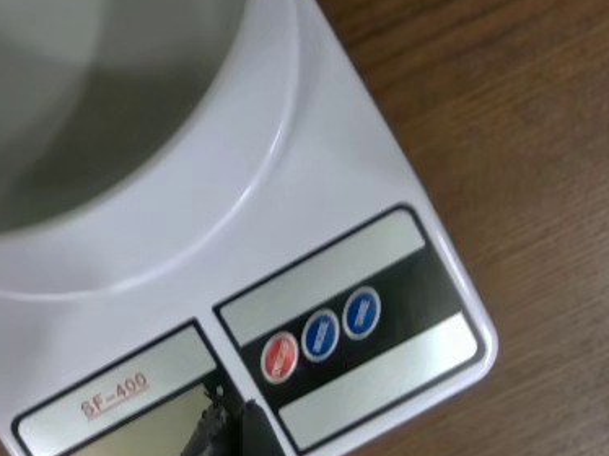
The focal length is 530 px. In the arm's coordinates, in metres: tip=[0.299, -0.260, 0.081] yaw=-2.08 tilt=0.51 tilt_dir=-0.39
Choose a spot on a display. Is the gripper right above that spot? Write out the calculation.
Display: pixel (131, 455)
Spot straight below the gripper: (256, 365)
Gap right in the picture ~ -0.040 m
Gap up in the picture ~ -0.029 m
Picture right, in the arm's axes = (cos(yaw), sin(yaw)) = (cos(-2.08), sin(-2.08)) = (-0.487, -0.873)
Picture up, in the arm's axes = (-sin(yaw), cos(yaw)) = (0.873, -0.487)
Move = gap right * picture right + gap up * picture up = -0.040 * (-0.487, -0.873) + (-0.029) * (0.873, -0.487) = (-0.006, 0.049) m
New position = tip + move = (0.299, -0.260) + (-0.006, 0.049) = (0.293, -0.211) m
Distance to move = sqrt((-0.006)**2 + 0.049**2) = 0.049 m
Lined up (within 0.02 m)? 0.049 >= 0.02, so no
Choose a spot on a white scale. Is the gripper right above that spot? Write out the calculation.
White scale: pixel (256, 279)
Spot straight below the gripper: (256, 365)
Gap right in the picture ~ 0.000 m
Gap up in the picture ~ 0.026 m
Picture right, in the arm's axes = (cos(yaw), sin(yaw)) = (cos(-2.08), sin(-2.08)) = (-0.487, -0.873)
Picture up, in the arm's axes = (-sin(yaw), cos(yaw)) = (0.873, -0.487)
Move = gap right * picture right + gap up * picture up = 0.000 * (-0.487, -0.873) + 0.026 * (0.873, -0.487) = (0.023, -0.013) m
New position = tip + move = (0.299, -0.260) + (0.023, -0.013) = (0.322, -0.273) m
Distance to move = sqrt(0.023**2 + (-0.013)**2) = 0.026 m
Lined up (within 0.02 m)? 0.026 >= 0.02, so no
